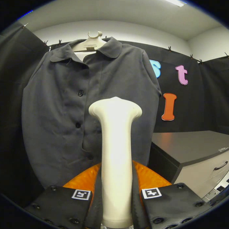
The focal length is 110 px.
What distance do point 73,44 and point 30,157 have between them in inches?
19.90

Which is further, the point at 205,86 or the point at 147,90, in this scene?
the point at 205,86

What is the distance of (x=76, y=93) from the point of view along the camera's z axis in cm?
29.1

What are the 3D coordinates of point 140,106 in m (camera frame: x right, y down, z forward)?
(0.071, -0.027, 0.288)

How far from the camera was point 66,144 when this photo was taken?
0.273 metres

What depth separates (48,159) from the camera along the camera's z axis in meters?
0.260

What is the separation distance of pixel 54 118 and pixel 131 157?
253 millimetres

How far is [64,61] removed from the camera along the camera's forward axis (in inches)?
11.70

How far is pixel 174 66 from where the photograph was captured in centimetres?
100.7

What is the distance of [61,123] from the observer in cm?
28.0

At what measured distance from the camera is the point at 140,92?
0.300m

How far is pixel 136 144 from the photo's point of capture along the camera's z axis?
0.271m

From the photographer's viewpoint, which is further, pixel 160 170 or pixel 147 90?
pixel 147 90

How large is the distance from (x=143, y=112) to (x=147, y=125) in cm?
4.0

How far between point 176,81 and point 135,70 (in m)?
0.970

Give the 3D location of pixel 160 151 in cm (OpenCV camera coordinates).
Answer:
(13.2, 12.2, 27.1)

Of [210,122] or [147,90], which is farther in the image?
[210,122]

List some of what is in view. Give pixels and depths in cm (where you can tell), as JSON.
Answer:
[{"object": "grey cabinet", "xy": [200, 150], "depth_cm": 23.5}, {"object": "dark grey button-up shirt", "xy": [62, 107], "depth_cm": 28.8}, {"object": "pale hanger", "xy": [91, 43]}, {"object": "cream garment steamer", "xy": [116, 150], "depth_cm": 11.5}]
